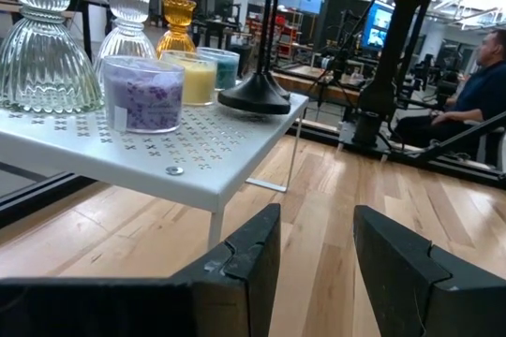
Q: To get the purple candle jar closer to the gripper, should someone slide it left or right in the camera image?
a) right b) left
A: a
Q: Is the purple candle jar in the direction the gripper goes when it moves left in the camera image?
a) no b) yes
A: b
